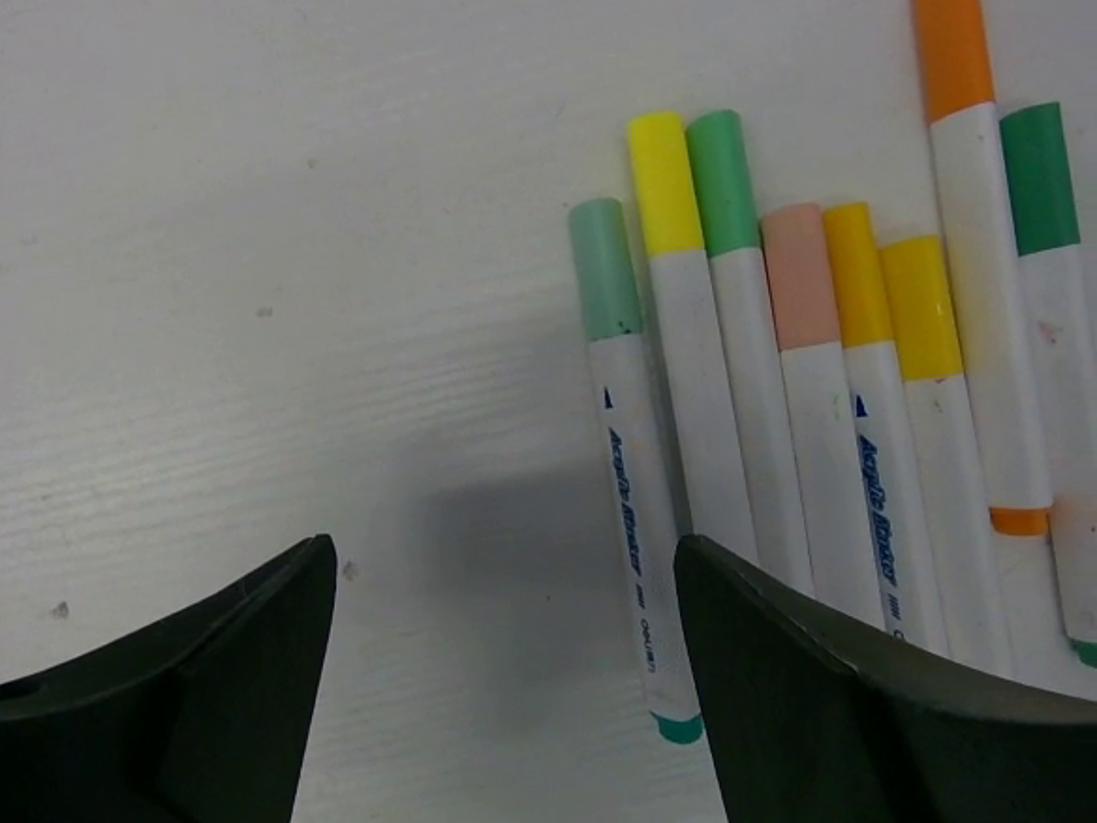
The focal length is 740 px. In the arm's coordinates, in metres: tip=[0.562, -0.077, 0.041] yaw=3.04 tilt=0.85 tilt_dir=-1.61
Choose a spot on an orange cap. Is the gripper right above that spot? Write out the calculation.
Orange cap: pixel (949, 15)
Where the gripper would land: (514, 498)
Offset right in the picture: about 0.094 m
Offset up in the picture: about 0.105 m
Picture right, in the arm's axes = (cos(yaw), sin(yaw)) = (cos(3.04), sin(3.04)) = (-0.995, 0.101)
Picture up, in the arm's axes = (-sin(yaw), cos(yaw)) = (-0.101, -0.995)
Move = offset right * picture right + offset up * picture up = 0.094 * (-0.995, 0.101) + 0.105 * (-0.101, -0.995) = (-0.104, -0.095) m
New position = tip + move = (0.562, -0.077) + (-0.104, -0.095) = (0.458, -0.172) m
Distance to move = sqrt((-0.104)^2 + (-0.095)^2) = 0.141 m
Lined up (within 0.02 m)? 0.141 >= 0.02, so no
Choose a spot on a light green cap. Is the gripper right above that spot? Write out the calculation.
Light green cap: pixel (598, 222)
Where the gripper would land: (514, 498)
Offset right in the picture: about 0.020 m
Offset up in the picture: about 0.063 m
Picture right, in the arm's axes = (cos(yaw), sin(yaw)) = (cos(3.04), sin(3.04)) = (-0.995, 0.101)
Picture up, in the arm's axes = (-sin(yaw), cos(yaw)) = (-0.101, -0.995)
Move = offset right * picture right + offset up * picture up = 0.020 * (-0.995, 0.101) + 0.063 * (-0.101, -0.995) = (-0.026, -0.061) m
New position = tip + move = (0.562, -0.077) + (-0.026, -0.061) = (0.536, -0.138) m
Distance to move = sqrt((-0.026)^2 + (-0.061)^2) = 0.066 m
Lined up (within 0.02 m)? 0.066 >= 0.02, so no
